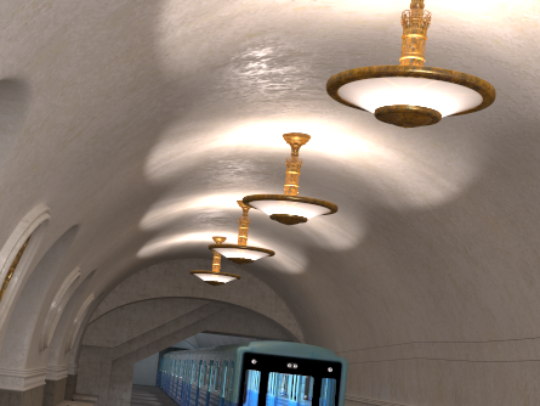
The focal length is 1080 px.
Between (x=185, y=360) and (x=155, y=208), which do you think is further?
(x=185, y=360)

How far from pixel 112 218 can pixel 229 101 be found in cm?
413

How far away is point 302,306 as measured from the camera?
23848 millimetres

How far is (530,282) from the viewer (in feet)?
36.4

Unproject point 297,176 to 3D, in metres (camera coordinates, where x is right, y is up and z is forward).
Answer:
(0.29, 0.27, 11.38)

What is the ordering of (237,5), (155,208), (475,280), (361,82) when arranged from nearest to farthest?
(361,82) → (237,5) → (475,280) → (155,208)

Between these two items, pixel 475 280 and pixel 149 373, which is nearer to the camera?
pixel 475 280

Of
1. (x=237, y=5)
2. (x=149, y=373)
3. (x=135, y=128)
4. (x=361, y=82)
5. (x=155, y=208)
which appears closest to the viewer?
(x=361, y=82)

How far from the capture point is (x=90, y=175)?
31.0 ft

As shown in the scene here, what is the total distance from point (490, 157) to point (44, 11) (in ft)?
19.1

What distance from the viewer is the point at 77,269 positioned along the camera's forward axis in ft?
46.6

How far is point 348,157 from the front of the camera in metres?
12.1

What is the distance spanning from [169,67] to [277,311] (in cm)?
1838

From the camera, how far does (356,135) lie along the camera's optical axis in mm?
11071

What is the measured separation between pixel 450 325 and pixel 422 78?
8.42 metres

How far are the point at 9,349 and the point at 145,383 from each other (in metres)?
50.6

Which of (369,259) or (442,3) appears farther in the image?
(369,259)

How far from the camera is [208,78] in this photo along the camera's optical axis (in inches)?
336

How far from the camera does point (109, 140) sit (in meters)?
8.73

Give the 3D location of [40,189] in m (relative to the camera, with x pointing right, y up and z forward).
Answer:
(-1.71, 0.11, 7.94)

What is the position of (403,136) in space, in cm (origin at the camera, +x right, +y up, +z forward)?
(128, 63, 1057)

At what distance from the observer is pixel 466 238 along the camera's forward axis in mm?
12068

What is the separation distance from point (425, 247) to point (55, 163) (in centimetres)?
680
